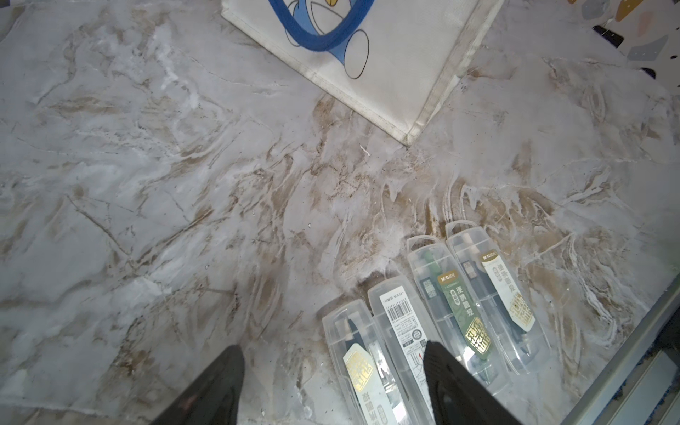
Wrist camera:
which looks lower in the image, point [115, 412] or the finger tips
Point [115, 412] is lower in the image.
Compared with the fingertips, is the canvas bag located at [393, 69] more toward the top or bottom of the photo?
The canvas bag located at [393, 69] is closer to the top edge than the fingertips.
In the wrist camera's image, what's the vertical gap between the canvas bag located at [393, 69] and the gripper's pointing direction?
Move 10.7 cm up.
